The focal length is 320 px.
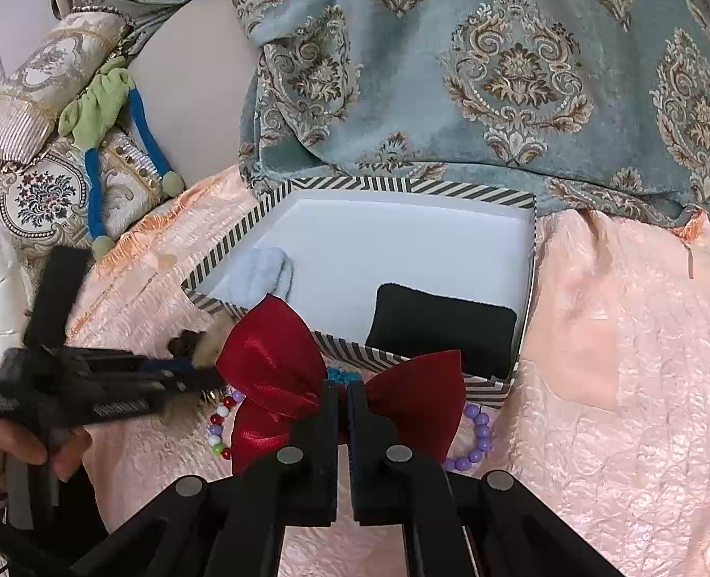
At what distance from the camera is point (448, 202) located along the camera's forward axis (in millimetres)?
354

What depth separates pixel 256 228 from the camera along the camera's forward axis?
0.40 m

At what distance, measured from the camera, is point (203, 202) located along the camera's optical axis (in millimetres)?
557

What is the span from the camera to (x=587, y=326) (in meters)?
0.21

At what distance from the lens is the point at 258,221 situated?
40.6 cm

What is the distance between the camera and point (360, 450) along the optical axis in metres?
0.08

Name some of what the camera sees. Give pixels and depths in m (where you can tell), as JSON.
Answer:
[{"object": "teal patterned blanket", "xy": [488, 68], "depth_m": 0.325}, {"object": "mixed bead bracelet", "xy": [219, 429]}, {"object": "purple bead bracelet", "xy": [481, 434]}, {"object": "red satin bow", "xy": [273, 350], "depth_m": 0.136}]

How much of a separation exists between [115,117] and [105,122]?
35 millimetres

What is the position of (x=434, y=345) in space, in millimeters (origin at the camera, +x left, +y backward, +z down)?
(-54, -211, 38)

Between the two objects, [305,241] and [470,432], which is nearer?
[470,432]

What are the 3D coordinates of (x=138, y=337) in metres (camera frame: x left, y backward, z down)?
(0.253, -0.314, 0.054)

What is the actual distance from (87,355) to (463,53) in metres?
0.52

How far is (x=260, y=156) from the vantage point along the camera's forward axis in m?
0.51

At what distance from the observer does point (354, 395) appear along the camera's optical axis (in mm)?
109

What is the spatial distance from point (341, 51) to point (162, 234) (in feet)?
1.48

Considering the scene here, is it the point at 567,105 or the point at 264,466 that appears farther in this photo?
the point at 567,105

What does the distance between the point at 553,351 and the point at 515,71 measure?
34.9 centimetres
